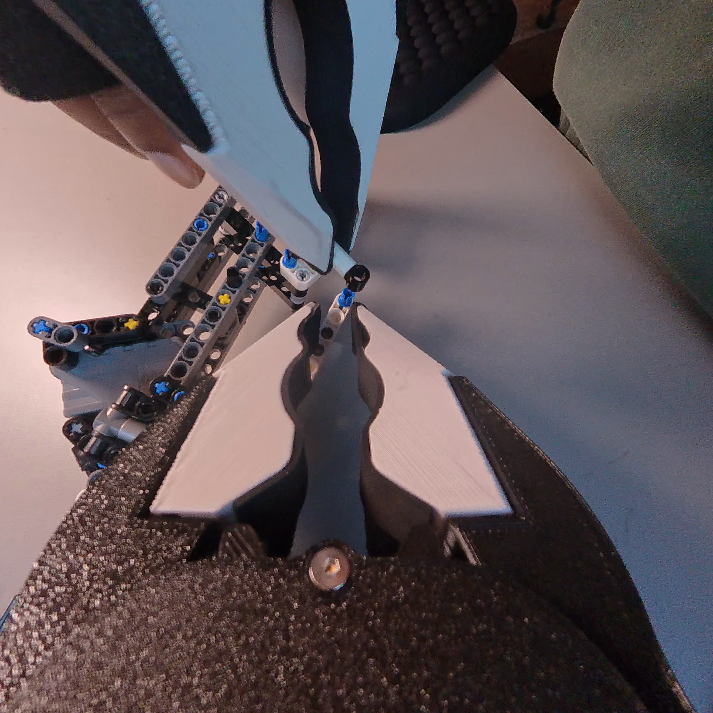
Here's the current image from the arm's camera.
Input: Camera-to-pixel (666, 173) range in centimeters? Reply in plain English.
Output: It's about 16.3 centimeters away.
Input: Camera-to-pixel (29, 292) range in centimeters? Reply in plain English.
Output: It's about 21.5 centimeters away.
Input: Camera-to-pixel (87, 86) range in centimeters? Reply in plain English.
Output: It's about 6.9 centimeters away.
